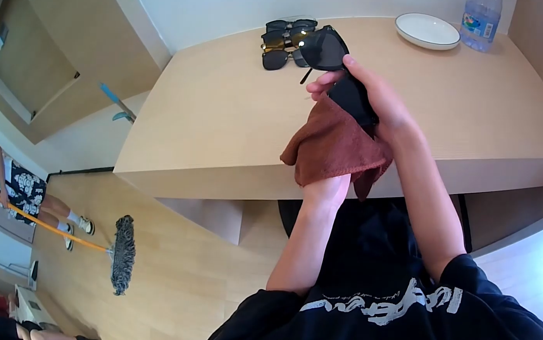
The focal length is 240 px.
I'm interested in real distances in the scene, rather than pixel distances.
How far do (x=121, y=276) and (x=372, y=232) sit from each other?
149.7 centimetres

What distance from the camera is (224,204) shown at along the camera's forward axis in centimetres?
104.2

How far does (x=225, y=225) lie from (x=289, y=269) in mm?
775

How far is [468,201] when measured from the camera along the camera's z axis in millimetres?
787

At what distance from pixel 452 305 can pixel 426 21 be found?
0.598 metres

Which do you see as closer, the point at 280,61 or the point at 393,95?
the point at 393,95

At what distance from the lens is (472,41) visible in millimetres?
382

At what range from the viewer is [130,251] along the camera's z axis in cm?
125.5

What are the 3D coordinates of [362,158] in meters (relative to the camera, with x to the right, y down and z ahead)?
(0.104, -0.013, 0.260)

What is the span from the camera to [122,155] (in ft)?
1.714

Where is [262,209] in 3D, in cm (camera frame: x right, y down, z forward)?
(-4.8, 19.5, 118.8)

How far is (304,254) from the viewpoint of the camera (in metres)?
0.315

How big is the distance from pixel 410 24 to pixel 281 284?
62.4 centimetres

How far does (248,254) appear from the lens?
111.4 cm

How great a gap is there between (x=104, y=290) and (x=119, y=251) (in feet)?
1.104

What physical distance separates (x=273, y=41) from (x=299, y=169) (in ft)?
1.322

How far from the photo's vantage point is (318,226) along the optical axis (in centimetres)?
29.6

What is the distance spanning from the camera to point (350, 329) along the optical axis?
8.04 inches

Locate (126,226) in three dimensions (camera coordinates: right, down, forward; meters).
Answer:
(-0.958, 0.356, 1.309)
